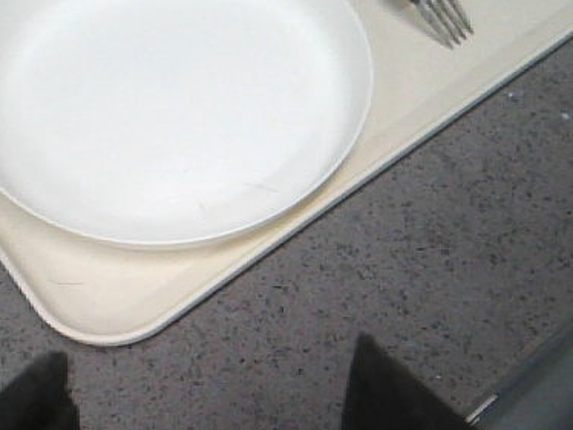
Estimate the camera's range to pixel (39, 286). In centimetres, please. Roughly 29.3 centimetres.
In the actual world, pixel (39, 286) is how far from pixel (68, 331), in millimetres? I get 27 millimetres.
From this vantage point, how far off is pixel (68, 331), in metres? Pixel (68, 331) sits about 0.278 metres away.
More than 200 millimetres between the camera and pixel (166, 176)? yes
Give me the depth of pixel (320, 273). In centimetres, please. I'd say 30.5 centimetres.
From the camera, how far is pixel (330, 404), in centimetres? Roughly 27.6 centimetres.
